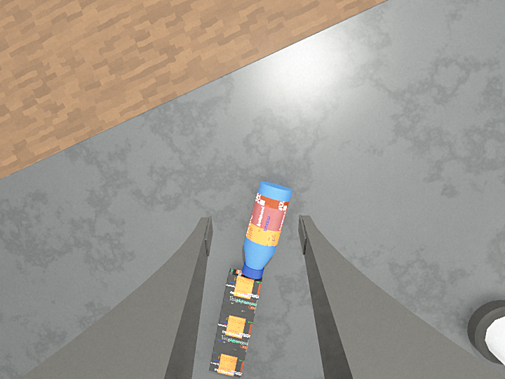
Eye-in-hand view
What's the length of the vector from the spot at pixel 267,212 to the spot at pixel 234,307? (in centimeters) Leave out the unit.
16
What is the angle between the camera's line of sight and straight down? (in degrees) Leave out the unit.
9
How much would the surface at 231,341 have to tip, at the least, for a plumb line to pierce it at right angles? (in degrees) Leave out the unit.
0
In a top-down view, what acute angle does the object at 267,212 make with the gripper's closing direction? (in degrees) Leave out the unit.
74
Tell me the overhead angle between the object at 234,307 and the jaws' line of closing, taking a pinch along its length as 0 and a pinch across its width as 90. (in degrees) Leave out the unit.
78
